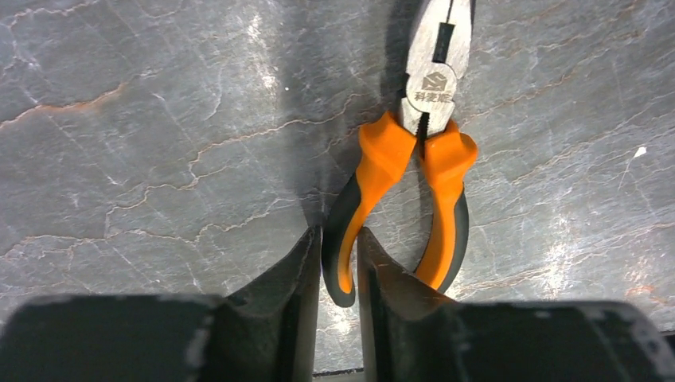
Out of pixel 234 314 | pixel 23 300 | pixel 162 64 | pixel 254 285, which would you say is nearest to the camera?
pixel 234 314

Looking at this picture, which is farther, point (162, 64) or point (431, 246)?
point (431, 246)

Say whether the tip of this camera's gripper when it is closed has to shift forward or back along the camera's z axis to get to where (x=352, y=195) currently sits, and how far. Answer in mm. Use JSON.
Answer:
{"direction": "back", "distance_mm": 24}

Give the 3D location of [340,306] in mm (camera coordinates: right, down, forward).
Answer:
(-1, 54, 163)

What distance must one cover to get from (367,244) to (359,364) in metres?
0.127

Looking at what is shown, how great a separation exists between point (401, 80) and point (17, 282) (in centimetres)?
20.2

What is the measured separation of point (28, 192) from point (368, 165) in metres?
0.139

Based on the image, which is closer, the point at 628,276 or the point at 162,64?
the point at 162,64

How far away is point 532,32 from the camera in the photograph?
0.368 ft

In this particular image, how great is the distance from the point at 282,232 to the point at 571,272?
0.144m

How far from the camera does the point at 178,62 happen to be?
115 millimetres

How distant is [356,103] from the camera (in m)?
0.124

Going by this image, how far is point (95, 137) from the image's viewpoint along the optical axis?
12.8 centimetres

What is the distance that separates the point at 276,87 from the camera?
120 millimetres

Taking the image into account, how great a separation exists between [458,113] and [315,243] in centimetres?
7.0

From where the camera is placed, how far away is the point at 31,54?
0.112 metres

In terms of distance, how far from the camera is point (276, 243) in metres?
0.157

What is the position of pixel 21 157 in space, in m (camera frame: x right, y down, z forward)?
(-0.124, -0.014, 0.131)

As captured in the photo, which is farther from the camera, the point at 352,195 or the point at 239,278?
the point at 239,278

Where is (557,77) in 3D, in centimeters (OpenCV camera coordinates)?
(7.5, -4.0, 12.0)

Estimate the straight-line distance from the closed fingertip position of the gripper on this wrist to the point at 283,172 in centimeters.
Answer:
3.6

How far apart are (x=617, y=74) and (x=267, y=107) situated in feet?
0.407

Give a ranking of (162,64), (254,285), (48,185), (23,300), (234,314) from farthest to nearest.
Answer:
(23,300) > (48,185) > (162,64) > (254,285) > (234,314)

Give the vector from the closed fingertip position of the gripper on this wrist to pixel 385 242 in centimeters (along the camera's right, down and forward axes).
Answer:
(2.1, 0.4, 0.9)

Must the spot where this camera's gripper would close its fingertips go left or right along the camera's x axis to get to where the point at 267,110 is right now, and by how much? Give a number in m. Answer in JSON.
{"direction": "left", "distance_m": 0.025}

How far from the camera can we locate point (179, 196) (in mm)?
142

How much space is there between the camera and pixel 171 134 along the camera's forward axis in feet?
0.420
